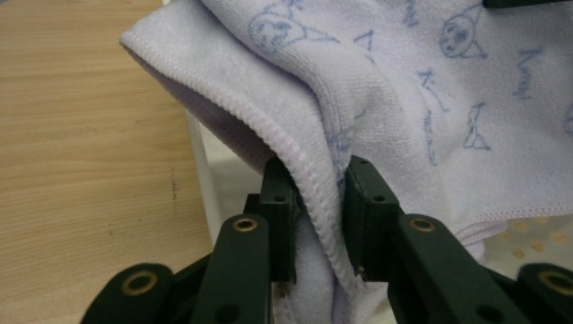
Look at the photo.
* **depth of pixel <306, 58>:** 90 millimeters.
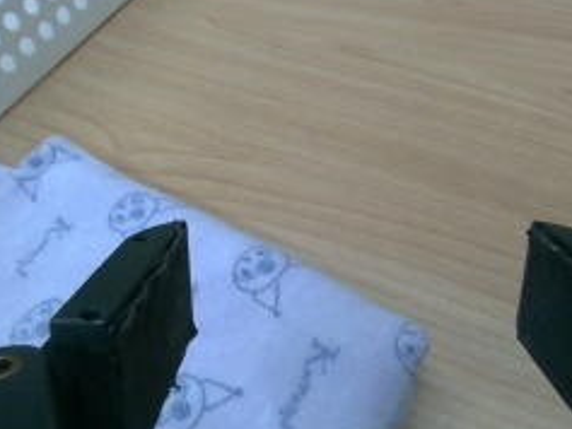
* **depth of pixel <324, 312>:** 160 millimeters.
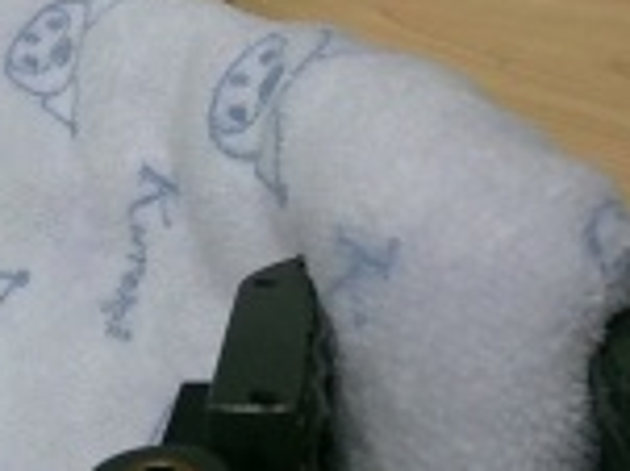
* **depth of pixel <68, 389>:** 123 millimeters.
